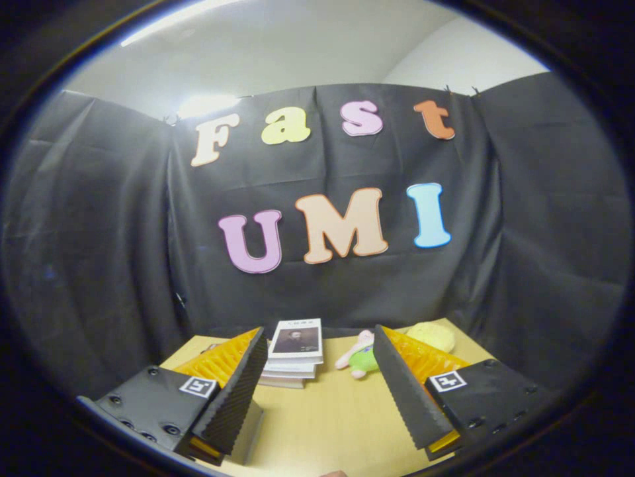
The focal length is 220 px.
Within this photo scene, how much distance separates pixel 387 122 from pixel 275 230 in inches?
31.49

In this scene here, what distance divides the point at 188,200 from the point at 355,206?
83.2cm

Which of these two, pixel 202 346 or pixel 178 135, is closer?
pixel 202 346

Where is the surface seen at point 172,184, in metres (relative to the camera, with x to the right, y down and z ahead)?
(-0.779, -0.342, 0.952)

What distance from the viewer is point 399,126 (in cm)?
86.2

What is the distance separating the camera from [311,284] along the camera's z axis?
0.961 m

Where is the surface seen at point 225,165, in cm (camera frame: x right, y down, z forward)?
(-45.4, -42.0, 95.6)

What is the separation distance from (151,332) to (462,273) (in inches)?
59.03

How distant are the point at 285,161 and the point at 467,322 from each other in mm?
1263

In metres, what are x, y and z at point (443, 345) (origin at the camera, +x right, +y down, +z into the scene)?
(0.378, 0.363, 0.494)

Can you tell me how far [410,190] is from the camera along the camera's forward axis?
0.879m

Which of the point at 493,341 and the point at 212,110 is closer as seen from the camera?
the point at 493,341

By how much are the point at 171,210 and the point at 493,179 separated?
1.662 m

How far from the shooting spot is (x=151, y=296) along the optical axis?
2.500 feet

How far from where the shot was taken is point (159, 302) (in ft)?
2.610

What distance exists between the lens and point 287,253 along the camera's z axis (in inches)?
37.94

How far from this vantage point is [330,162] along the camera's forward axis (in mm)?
914

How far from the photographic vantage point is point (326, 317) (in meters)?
0.954

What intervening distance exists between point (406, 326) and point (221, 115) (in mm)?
1583

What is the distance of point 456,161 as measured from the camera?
835 millimetres

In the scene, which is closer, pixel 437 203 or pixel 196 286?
pixel 437 203
